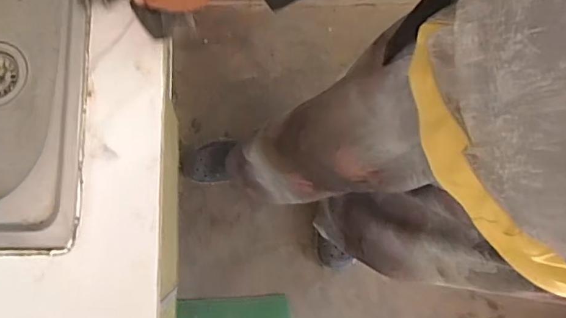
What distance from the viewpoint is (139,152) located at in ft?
1.814

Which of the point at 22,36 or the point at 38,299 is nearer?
the point at 38,299

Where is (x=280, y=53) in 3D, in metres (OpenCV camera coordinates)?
(-0.013, -0.312, 1.409)

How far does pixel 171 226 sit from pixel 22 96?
0.441 m

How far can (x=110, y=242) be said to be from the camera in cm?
53.3

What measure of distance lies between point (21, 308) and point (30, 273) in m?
0.037

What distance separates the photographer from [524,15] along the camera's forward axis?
23.0cm

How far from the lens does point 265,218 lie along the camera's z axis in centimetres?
129.2

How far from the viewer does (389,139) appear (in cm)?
55.8

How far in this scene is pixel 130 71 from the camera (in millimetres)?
561

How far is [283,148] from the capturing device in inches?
33.20

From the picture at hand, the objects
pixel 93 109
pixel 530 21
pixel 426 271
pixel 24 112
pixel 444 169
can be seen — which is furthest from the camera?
pixel 426 271

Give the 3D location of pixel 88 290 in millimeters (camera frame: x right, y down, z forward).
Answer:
(-215, 144, 521)

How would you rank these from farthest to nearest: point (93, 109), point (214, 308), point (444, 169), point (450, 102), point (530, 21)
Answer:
point (214, 308) → point (93, 109) → point (444, 169) → point (450, 102) → point (530, 21)

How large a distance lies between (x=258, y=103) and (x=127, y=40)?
808 millimetres

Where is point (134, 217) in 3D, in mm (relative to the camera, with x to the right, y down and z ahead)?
(-172, 67, 544)

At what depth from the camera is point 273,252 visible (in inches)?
50.61

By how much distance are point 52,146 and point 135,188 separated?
0.116 meters

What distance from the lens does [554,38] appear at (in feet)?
0.733

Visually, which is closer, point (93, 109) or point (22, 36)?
point (93, 109)

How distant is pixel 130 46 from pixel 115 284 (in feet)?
0.916

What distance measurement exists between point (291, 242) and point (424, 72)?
87.9 centimetres

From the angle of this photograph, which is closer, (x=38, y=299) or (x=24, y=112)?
(x=38, y=299)
